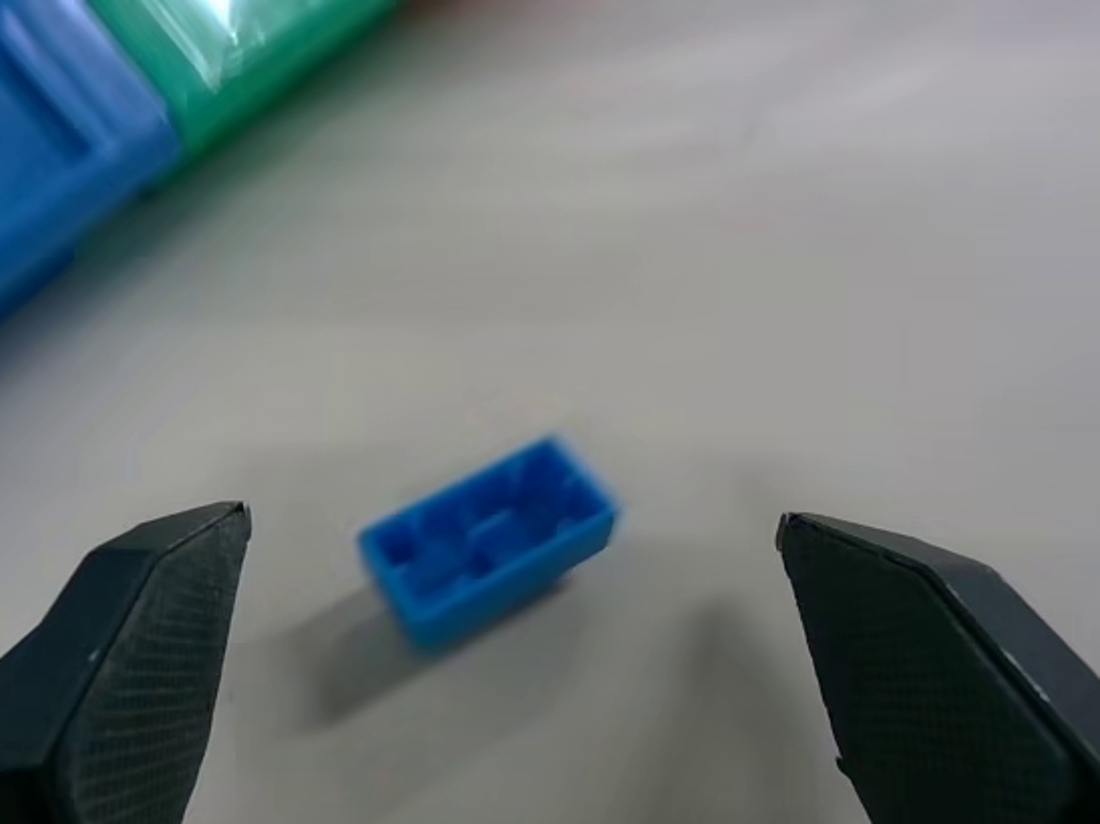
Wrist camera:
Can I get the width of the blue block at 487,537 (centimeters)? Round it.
2 centimeters

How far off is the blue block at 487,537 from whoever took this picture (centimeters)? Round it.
11 centimeters

